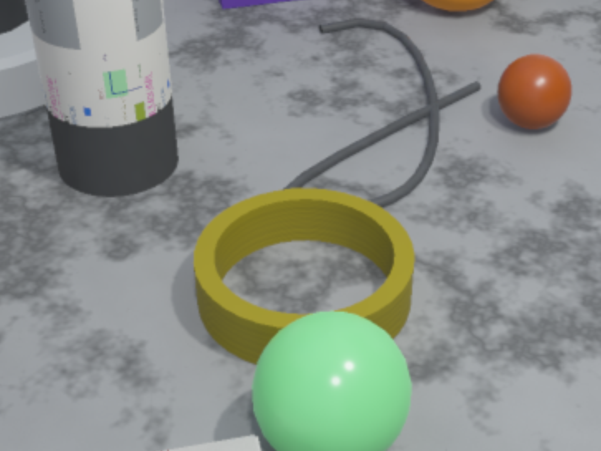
point 40,125 camera distance = 56 cm
point 133,382 distance from lens = 41 cm
the ball at pixel 331,392 camera range = 34 cm
distance camera to point 161,387 = 41 cm
distance the ball at pixel 331,392 to point 161,387 = 10 cm
point 444,213 distance from viewpoint = 49 cm
point 164,206 depth value = 50 cm
